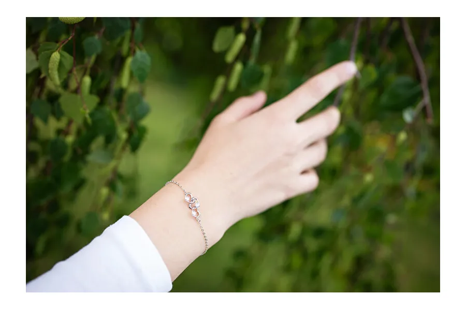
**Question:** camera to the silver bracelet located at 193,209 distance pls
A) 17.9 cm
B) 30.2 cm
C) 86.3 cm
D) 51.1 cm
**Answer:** B

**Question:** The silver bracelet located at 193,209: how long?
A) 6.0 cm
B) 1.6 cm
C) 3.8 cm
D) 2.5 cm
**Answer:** A

